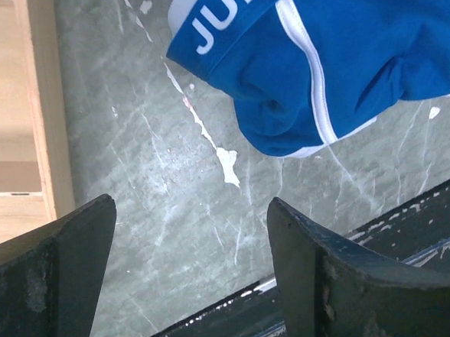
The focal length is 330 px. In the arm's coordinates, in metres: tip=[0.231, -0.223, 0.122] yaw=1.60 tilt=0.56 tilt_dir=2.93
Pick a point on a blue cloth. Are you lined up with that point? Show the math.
Blue cloth: pixel (392, 27)
Going straight down, the gripper lands at: (174, 136)
Error right in the image ≈ 0.119 m
Error up in the image ≈ 0.078 m
Image right, in the arm's axes = (cos(yaw), sin(yaw)) = (cos(1.60), sin(1.60)) = (-0.029, 1.000)
Image up, in the arm's axes = (-sin(yaw), cos(yaw)) = (-1.000, -0.029)
Move = error right · image right + error up · image up = 0.119 · (-0.029, 1.000) + 0.078 · (-1.000, -0.029) = (-0.081, 0.117) m
Goal = tip + move = (0.231, -0.223) + (-0.081, 0.117) = (0.150, -0.106) m
Distance to move = √((-0.081)² + 0.117²) = 0.142 m
Lined up (within 0.02 m)? 0.142 ≥ 0.02, so no
